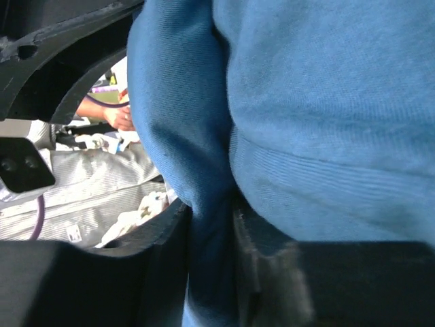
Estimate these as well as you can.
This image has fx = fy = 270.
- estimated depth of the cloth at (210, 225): 11.3 centimetres
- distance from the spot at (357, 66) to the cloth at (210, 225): 8.0 centimetres
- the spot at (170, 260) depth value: 8.1 centimetres
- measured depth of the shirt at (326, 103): 7.2 centimetres
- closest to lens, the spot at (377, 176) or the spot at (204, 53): The spot at (377, 176)
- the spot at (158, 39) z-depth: 10.4 centimetres
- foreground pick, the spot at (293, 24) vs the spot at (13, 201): The spot at (293, 24)
